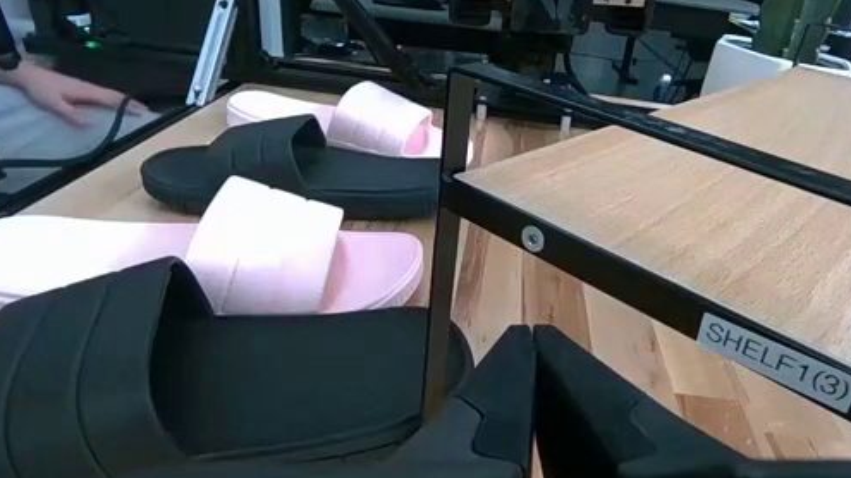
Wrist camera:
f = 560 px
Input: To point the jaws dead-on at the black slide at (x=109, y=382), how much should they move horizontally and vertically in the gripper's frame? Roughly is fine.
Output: 15 centimeters left and 6 centimeters down.
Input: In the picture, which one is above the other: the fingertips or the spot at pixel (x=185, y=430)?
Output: The fingertips.
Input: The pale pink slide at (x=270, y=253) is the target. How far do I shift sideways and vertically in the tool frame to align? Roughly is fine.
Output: 12 centimeters left and 5 centimeters down.
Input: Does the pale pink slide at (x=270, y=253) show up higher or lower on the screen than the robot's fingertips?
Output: Higher.
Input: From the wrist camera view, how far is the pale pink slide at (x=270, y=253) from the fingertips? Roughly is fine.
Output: ~22 centimeters.
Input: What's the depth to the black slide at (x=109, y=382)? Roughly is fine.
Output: ~20 centimeters.
